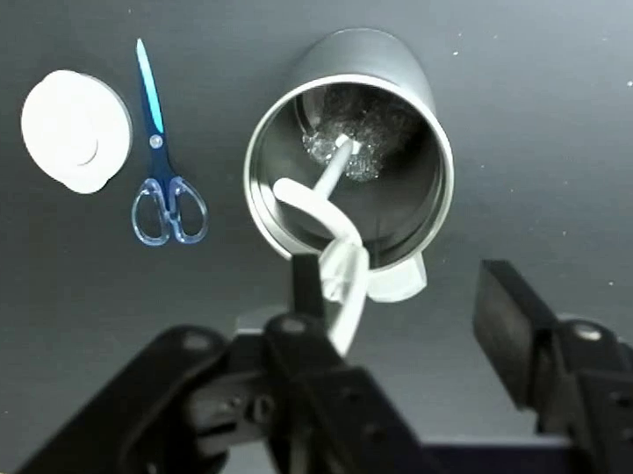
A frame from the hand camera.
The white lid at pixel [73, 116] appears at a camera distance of 49.2 cm.
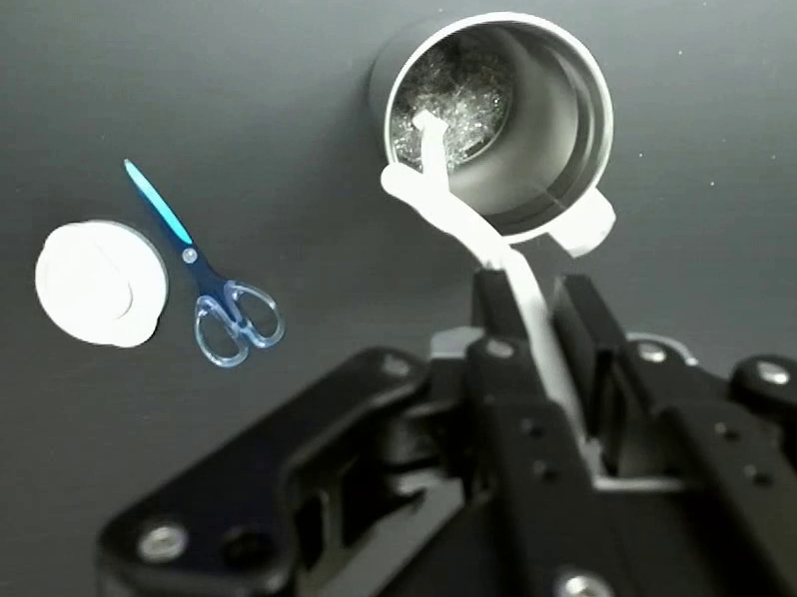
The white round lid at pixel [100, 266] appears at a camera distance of 49.5 cm.
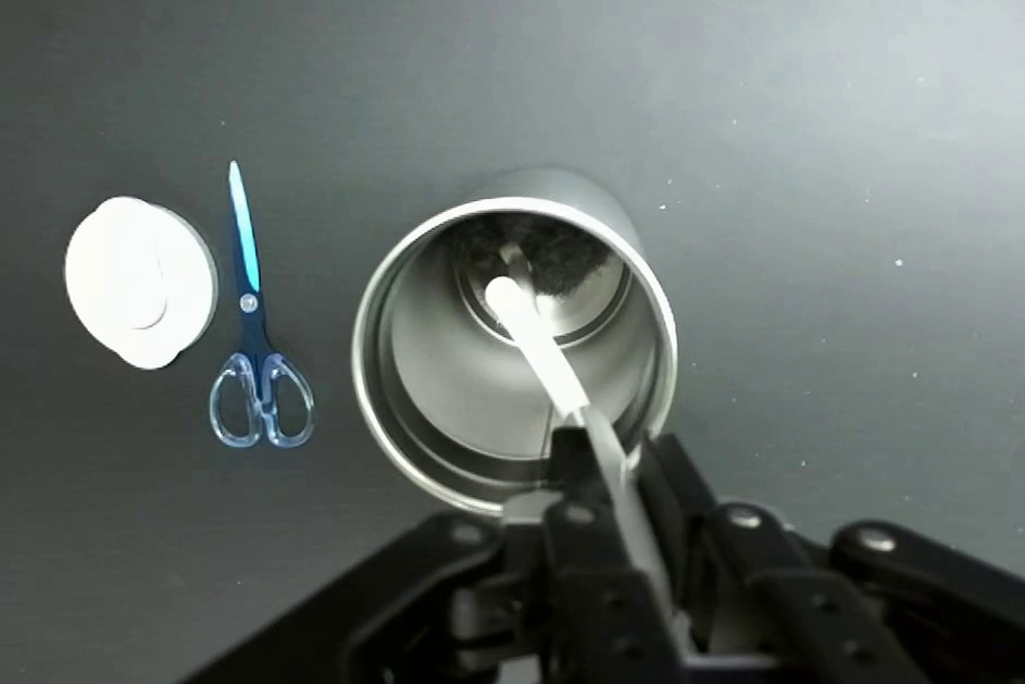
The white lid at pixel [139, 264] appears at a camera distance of 44.2 cm.
